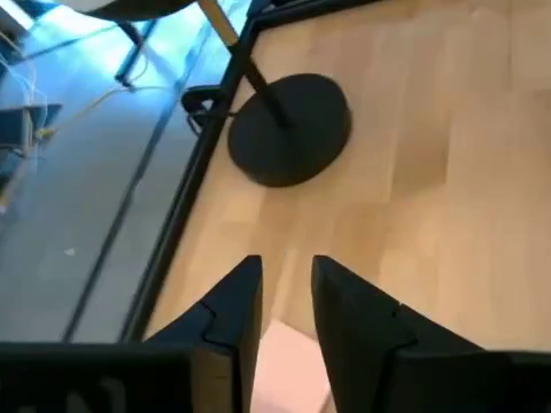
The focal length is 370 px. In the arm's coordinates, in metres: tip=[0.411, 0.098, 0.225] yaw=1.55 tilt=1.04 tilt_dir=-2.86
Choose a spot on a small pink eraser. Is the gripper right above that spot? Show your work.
Small pink eraser: at (289, 383)
Where the gripper would land: (407, 398)
Error right in the picture ≈ -0.092 m
Error up in the picture ≈ 0.017 m
Picture right, in the arm's axes = (cos(yaw), sin(yaw)) = (cos(1.55), sin(1.55)) = (0.021, 1.000)
Picture up, in the arm's axes = (-sin(yaw), cos(yaw)) = (-1.000, 0.021)
Move = error right × picture right + error up × picture up = -0.092 × (0.021, 1.000) + 0.017 × (-1.000, 0.021) = (-0.019, -0.092) m
Goal = tip + move = (0.411, 0.098) + (-0.019, -0.092) = (0.392, 0.006) m
Distance to move = √((-0.019)² + (-0.092)²) = 0.094 m
Lined up (within 0.02 m)? 0.094 ≥ 0.02, so no
